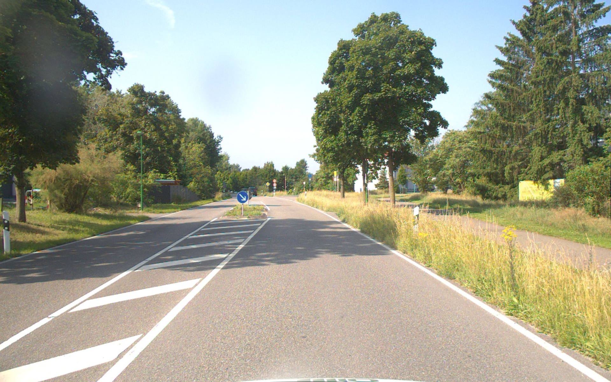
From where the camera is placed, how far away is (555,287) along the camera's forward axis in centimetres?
631

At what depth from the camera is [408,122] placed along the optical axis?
24522mm

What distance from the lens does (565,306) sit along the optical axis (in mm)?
5787

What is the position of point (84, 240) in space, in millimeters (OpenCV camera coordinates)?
(-7465, 1640, 16957)

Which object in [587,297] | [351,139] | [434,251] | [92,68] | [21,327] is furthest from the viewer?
[351,139]

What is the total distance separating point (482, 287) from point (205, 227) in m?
14.8

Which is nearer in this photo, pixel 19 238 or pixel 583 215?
pixel 19 238

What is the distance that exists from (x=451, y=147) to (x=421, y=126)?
26.2m

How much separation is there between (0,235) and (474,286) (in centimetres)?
1433

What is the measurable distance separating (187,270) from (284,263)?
2046mm

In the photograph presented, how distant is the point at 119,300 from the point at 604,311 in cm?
600

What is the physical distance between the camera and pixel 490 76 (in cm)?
3975

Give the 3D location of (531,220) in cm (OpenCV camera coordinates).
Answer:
(876, 122, 2038)

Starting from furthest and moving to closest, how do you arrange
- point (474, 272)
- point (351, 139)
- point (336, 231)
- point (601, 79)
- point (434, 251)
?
1. point (601, 79)
2. point (351, 139)
3. point (336, 231)
4. point (434, 251)
5. point (474, 272)

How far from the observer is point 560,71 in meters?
34.9

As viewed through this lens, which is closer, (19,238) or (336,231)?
(19,238)

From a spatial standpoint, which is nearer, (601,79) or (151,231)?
(151,231)

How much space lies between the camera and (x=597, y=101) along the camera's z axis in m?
35.4

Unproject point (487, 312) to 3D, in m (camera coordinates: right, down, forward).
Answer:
(2.30, 1.54, 6.69)

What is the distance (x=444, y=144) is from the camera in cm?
5432

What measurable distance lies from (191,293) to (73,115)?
37.7 ft

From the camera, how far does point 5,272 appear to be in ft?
34.1

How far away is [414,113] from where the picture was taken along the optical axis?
24715mm
